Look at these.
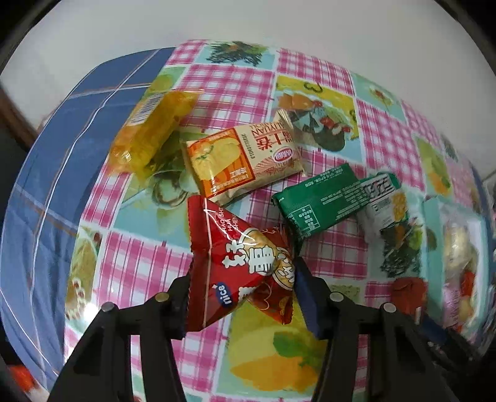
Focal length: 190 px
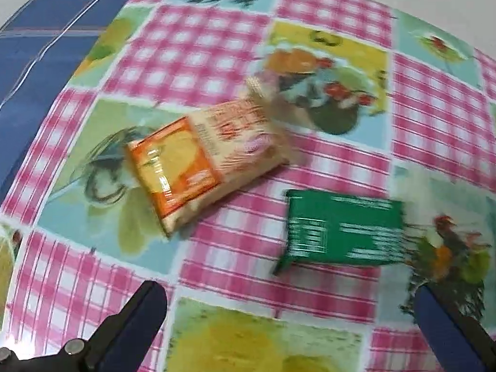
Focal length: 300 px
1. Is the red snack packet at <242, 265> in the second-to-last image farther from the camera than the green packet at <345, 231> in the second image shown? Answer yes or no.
no
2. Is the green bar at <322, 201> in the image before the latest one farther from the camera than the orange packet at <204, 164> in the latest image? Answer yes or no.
no
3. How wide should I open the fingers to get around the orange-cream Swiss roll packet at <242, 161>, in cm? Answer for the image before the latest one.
5.2 cm
